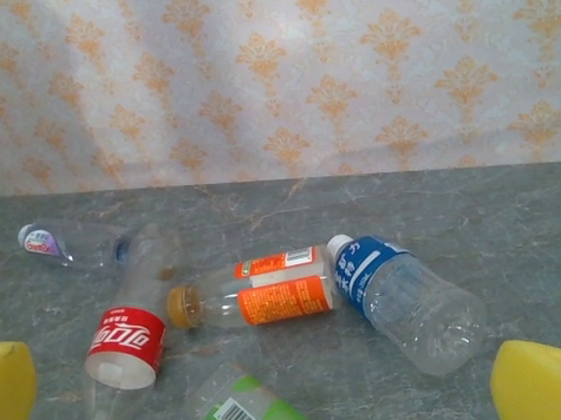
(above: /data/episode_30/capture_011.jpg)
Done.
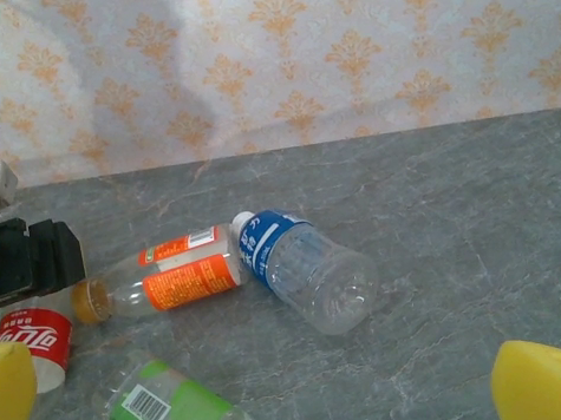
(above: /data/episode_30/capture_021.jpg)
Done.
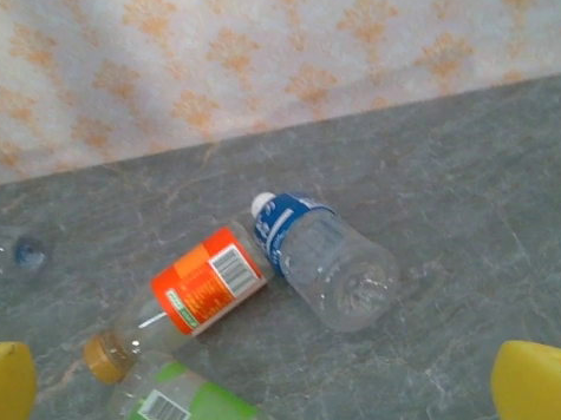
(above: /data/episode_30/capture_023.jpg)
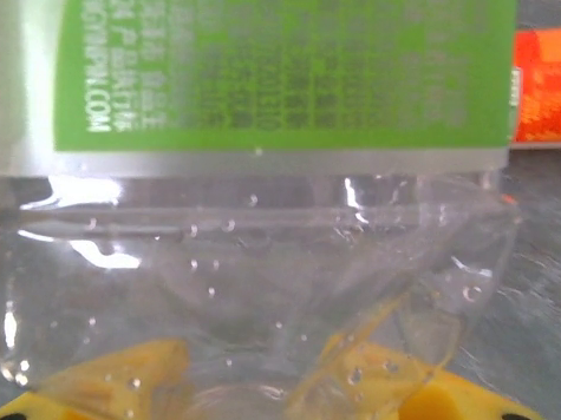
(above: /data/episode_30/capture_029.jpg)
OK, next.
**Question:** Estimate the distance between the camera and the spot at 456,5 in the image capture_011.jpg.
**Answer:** 43.6 centimetres

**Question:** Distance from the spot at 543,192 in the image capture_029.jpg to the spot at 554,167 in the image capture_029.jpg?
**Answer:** 1.7 centimetres

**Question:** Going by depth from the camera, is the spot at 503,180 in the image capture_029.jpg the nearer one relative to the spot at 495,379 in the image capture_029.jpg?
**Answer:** no

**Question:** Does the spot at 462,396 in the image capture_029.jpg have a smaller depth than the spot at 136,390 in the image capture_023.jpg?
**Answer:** yes

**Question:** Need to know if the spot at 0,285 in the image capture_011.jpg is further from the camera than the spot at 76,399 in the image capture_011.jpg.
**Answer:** yes

